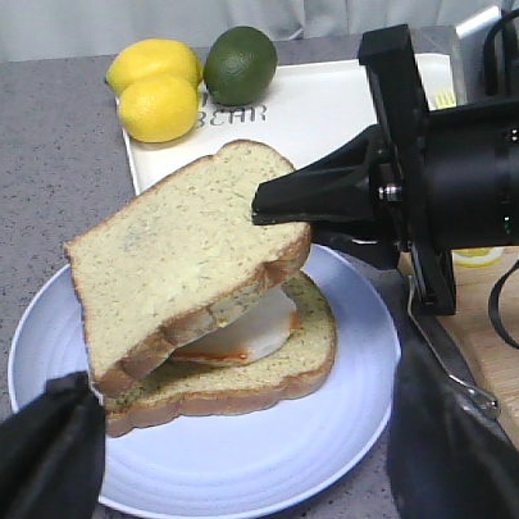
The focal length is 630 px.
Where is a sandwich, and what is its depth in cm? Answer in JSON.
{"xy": [205, 321], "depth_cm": 30.9}
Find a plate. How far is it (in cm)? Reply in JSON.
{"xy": [200, 470], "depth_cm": 33.6}
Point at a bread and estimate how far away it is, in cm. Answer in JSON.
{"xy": [180, 262], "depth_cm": 32.1}
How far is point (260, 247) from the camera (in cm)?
30.7
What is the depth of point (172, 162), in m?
0.551
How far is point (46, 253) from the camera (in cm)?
46.4
